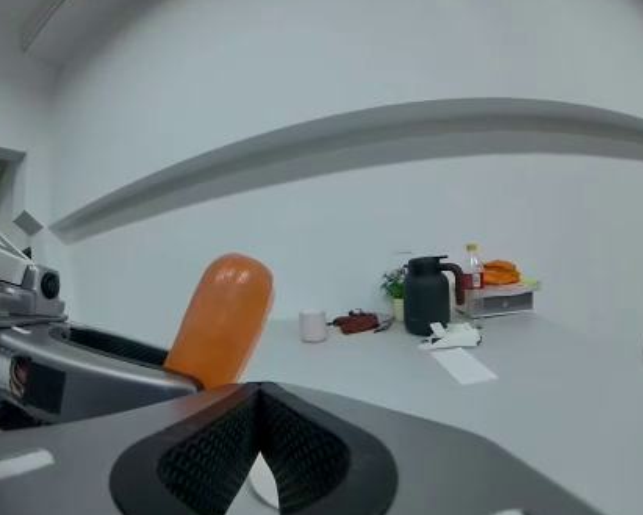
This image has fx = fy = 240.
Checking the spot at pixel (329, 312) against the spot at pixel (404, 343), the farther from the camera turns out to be the spot at pixel (329, 312).
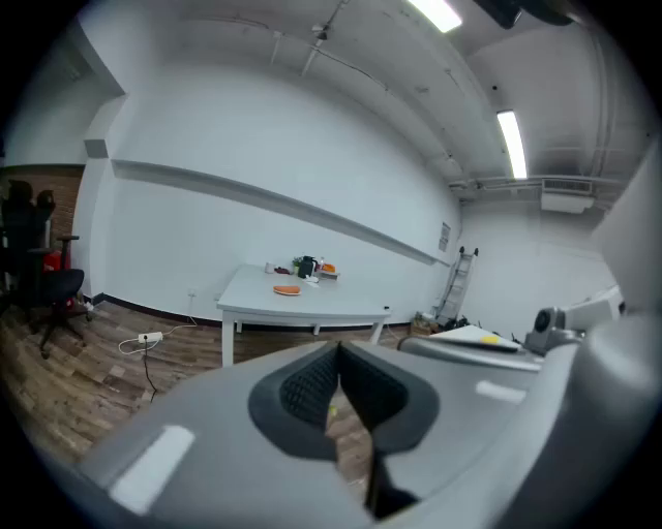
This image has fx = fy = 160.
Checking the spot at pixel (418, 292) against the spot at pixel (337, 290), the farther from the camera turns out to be the spot at pixel (418, 292).
